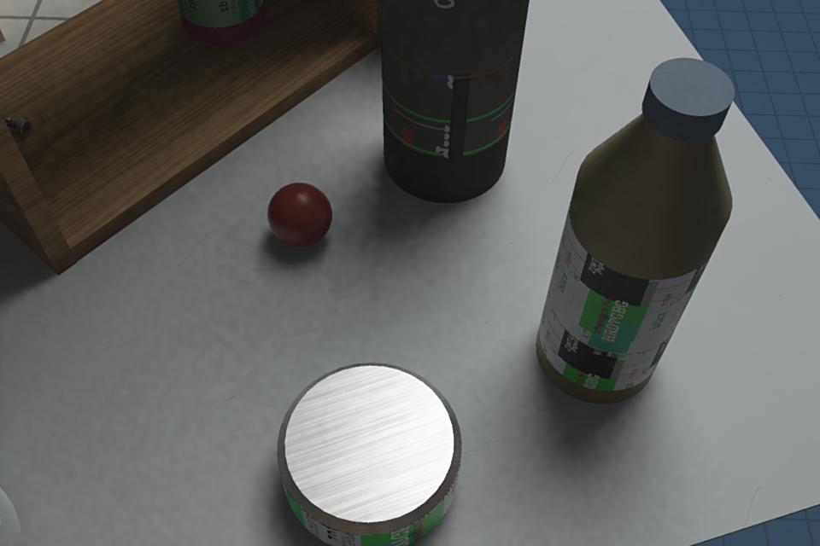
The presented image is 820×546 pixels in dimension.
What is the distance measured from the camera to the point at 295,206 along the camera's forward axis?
18.93 inches

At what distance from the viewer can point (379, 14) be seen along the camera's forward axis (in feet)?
1.92

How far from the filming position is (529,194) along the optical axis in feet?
1.75

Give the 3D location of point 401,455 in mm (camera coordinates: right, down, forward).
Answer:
(-4, 82, 398)

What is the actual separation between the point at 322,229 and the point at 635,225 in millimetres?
201

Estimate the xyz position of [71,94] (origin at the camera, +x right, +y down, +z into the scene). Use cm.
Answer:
(-21.5, -11.4, 56.0)

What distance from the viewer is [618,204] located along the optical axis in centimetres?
34.3

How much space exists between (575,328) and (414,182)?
155mm

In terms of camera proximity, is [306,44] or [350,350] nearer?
[350,350]

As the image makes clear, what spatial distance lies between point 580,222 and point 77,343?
0.905 feet

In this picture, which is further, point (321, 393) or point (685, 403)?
point (685, 403)

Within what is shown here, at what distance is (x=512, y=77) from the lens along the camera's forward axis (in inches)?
18.47

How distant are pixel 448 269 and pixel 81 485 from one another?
8.73 inches

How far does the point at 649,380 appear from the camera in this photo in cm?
45.8

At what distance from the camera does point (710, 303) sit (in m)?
0.49

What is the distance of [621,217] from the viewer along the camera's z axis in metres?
0.34

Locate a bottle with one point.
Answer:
(638,237)

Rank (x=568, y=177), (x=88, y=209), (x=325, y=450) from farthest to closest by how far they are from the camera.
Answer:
(x=568, y=177)
(x=88, y=209)
(x=325, y=450)
